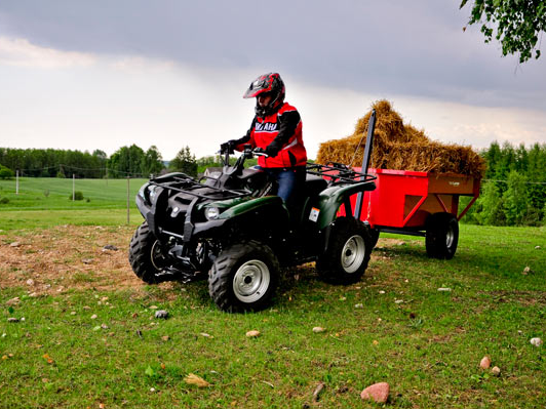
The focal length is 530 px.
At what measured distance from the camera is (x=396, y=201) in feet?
29.7

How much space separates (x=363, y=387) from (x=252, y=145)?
3601 mm

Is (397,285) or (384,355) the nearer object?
(384,355)

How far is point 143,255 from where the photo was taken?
671cm

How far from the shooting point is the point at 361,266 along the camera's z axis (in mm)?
7389

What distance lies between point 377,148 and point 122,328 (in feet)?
19.6

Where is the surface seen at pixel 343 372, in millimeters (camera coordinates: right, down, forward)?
(568, 1358, 4286)

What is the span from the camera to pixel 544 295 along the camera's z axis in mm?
7076

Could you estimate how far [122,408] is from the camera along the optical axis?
3.65m

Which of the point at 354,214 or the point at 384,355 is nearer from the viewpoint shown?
the point at 384,355

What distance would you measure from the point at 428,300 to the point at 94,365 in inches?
160

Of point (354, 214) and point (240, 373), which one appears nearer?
point (240, 373)

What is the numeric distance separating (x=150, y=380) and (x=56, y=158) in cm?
4920

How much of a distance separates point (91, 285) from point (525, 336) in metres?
5.12

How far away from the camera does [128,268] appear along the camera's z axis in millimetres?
8016

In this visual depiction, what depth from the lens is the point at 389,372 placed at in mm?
4286

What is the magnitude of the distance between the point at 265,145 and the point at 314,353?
2.84m

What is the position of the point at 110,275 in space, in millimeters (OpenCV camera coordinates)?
(-2278, 992, 7511)

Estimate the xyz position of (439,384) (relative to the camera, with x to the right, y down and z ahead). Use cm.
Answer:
(129, 140, 409)

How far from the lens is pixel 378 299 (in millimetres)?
6571

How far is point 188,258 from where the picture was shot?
19.3 ft

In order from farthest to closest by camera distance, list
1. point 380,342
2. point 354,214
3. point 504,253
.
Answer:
point 504,253, point 354,214, point 380,342

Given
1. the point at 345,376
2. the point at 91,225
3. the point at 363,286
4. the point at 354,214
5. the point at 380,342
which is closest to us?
the point at 345,376
